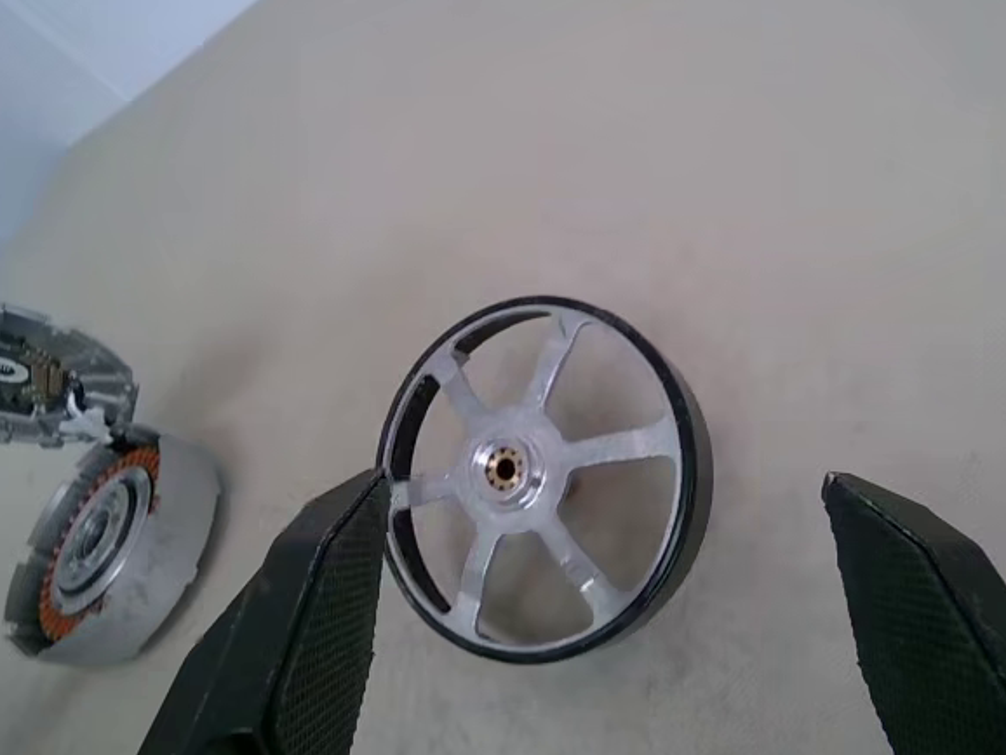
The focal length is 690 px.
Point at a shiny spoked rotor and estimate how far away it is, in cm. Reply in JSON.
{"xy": [512, 472], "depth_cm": 15.4}
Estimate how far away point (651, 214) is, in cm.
20.7
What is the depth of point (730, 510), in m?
0.147
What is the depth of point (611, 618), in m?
0.137
